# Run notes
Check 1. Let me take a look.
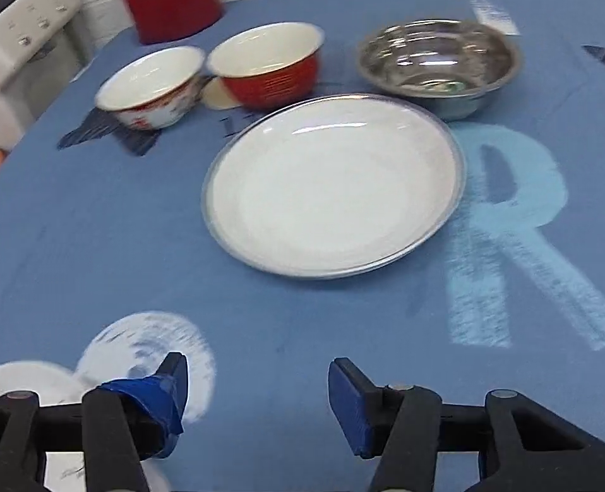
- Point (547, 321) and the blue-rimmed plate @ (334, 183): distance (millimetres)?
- 175 millimeters.
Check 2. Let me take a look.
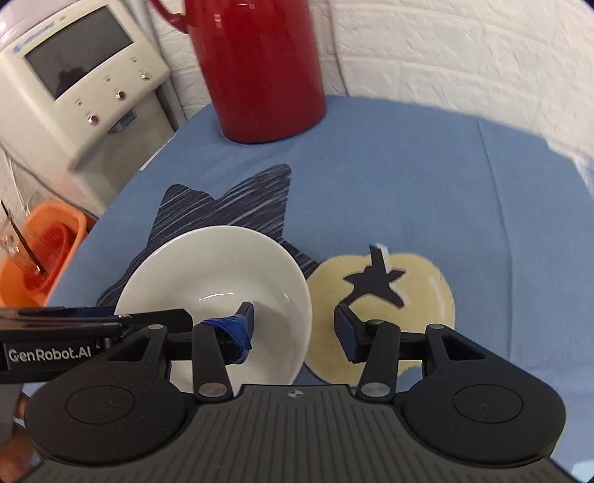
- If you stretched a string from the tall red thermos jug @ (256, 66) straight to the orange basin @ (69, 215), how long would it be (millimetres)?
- 431 millimeters.
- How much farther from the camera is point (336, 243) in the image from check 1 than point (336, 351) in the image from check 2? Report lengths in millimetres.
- 150 millimeters.
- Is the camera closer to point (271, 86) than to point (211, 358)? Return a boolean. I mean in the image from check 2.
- False
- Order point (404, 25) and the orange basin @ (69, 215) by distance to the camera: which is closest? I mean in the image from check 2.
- Point (404, 25).
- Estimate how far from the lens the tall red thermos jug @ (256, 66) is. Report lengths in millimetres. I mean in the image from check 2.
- 237 millimeters.
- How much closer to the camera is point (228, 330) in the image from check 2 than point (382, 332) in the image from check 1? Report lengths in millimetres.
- 160 millimeters.
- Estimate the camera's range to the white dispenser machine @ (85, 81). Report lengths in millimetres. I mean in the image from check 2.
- 237 millimeters.
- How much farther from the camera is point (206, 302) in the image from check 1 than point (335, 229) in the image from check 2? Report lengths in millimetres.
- 95 millimeters.
